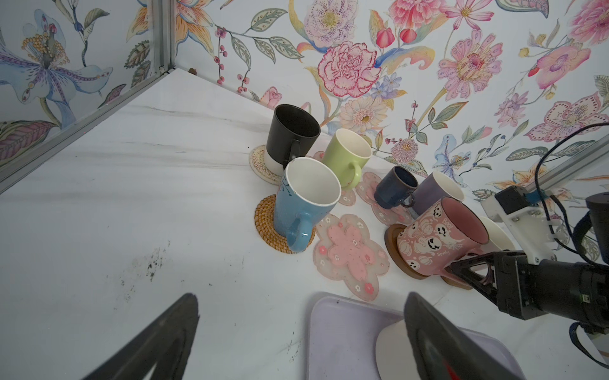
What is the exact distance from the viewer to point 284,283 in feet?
0.972

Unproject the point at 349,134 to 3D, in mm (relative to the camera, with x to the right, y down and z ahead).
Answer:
(98, -96, 438)

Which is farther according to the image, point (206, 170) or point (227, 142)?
point (227, 142)

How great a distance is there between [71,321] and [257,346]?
175 mm

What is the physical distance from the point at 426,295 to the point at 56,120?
686 mm

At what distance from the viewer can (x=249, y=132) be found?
47.9cm

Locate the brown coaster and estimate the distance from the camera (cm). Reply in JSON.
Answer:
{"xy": [394, 244], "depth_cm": 42.4}

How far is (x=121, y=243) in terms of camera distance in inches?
9.82

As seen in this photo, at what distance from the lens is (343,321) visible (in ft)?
0.961

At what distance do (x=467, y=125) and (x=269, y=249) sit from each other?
68.7 cm

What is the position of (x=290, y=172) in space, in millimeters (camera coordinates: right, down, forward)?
(-16, -16, 298)

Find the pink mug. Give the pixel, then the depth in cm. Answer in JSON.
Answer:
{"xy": [438, 237], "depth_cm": 34.8}

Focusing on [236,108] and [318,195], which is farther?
[236,108]

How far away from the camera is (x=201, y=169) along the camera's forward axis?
36.2cm

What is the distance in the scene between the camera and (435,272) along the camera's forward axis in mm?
383

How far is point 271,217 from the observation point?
351mm

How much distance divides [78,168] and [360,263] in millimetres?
432

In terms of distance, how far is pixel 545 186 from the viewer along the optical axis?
2.335 ft

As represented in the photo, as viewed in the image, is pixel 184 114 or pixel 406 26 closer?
pixel 184 114
